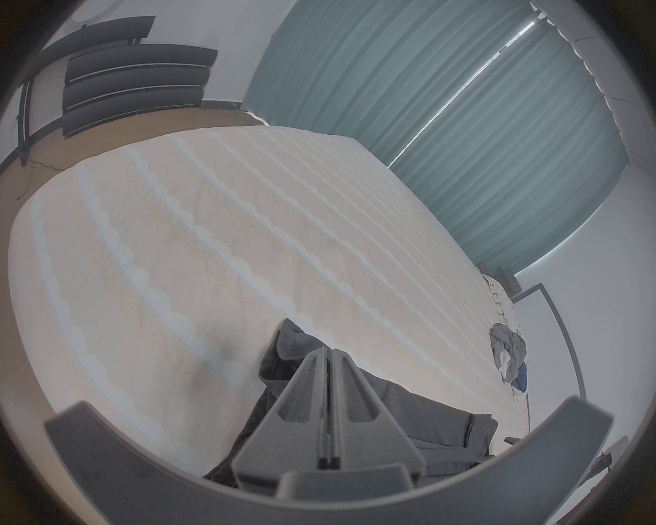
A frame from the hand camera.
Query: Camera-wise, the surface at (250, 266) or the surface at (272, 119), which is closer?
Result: surface at (250, 266)
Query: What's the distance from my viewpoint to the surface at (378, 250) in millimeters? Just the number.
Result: 348
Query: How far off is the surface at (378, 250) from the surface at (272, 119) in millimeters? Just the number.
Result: 1988
